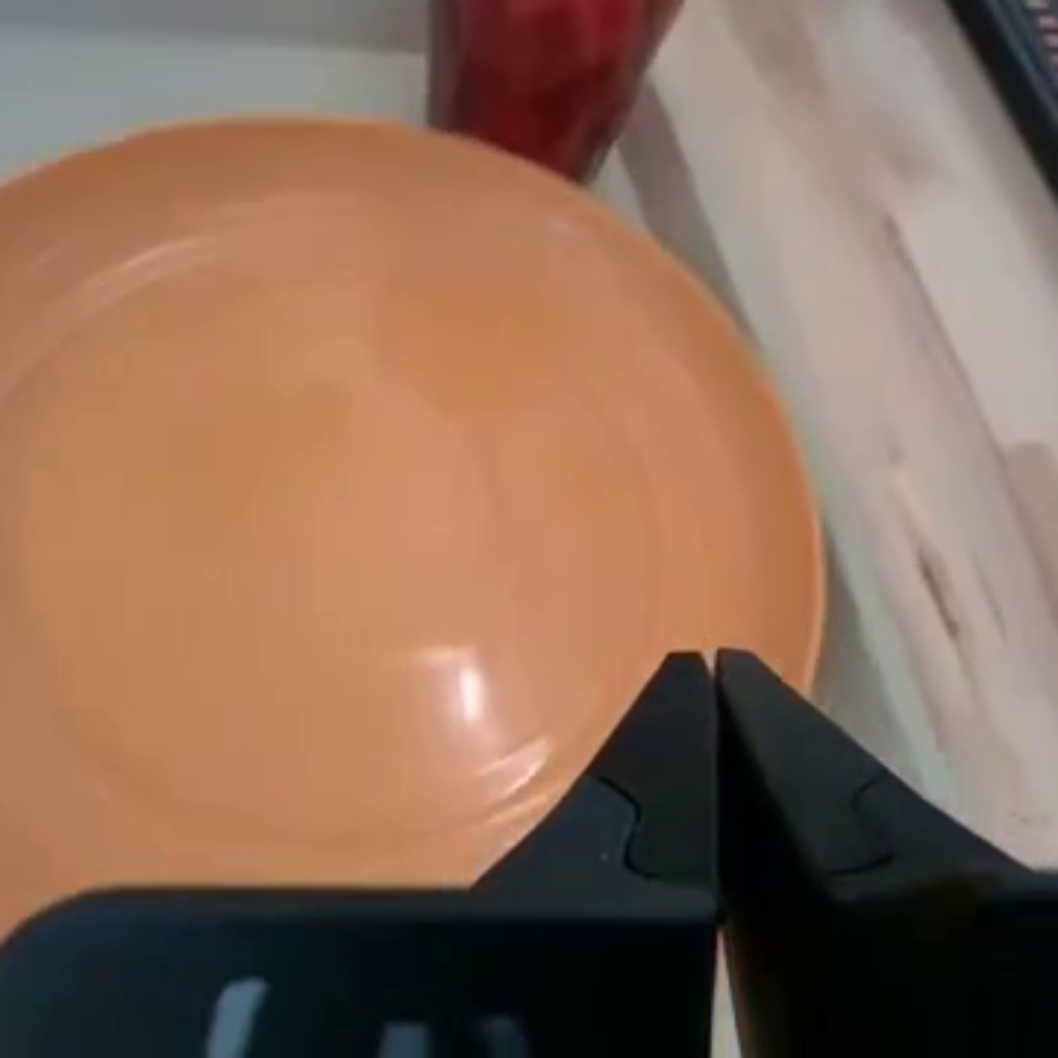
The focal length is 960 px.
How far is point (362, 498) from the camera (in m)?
0.262
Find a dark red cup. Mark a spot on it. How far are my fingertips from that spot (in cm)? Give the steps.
Where the fingertips would meet: at (692, 700), depth ≈ 10.9 cm
Dark red cup: at (539, 60), depth ≈ 28.7 cm
Forward = object depth − fingertip depth = 28.7 − 10.9 = 17.8 cm
Right of the fingertips ≈ -2.9 cm
Down from the fingertips ≈ -16.3 cm
Distance = √(forward² + right² + down²) = √(17.8² + (-2.9)² + (-16.3)²) = 24.3 cm
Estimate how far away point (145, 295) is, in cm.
26.4
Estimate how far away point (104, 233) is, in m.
0.256
